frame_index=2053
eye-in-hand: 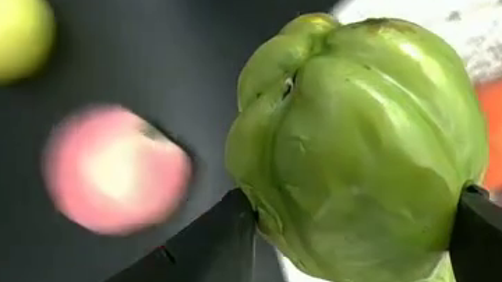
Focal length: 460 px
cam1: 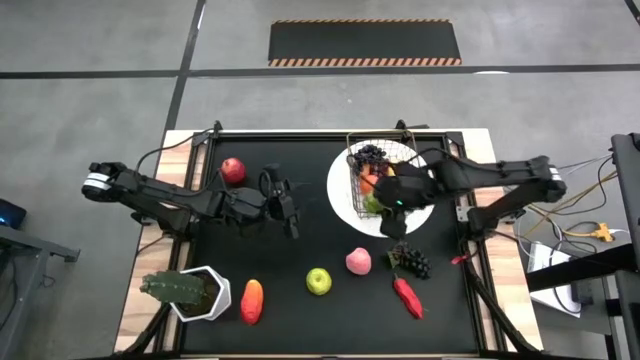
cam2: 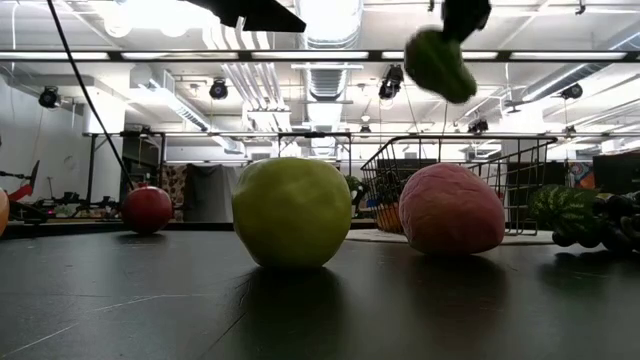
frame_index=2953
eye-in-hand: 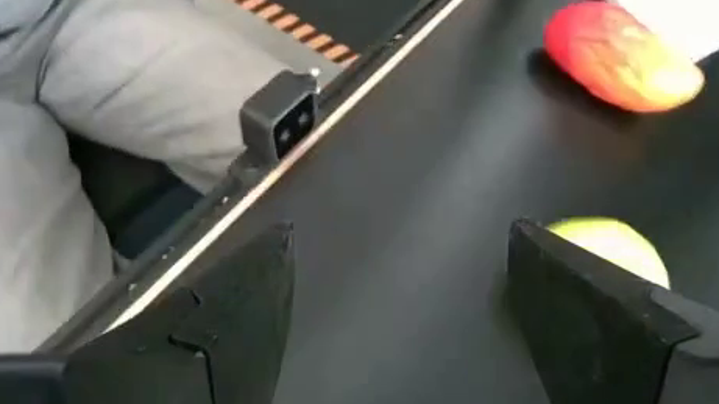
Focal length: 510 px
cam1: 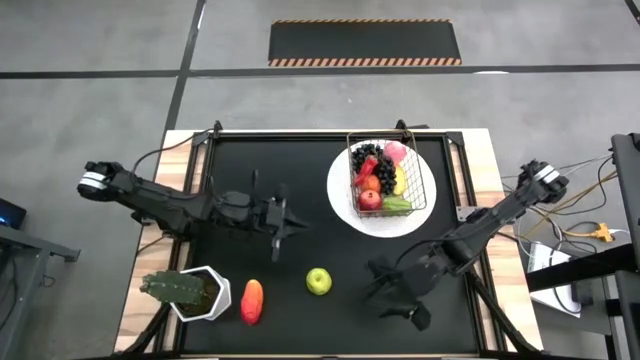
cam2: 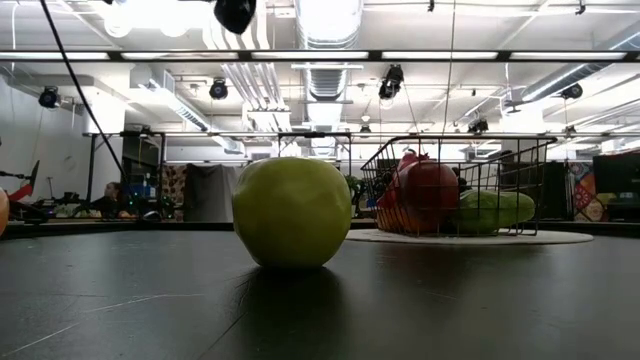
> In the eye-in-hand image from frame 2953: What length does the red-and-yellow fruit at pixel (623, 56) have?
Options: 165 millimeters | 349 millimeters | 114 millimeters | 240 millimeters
114 millimeters
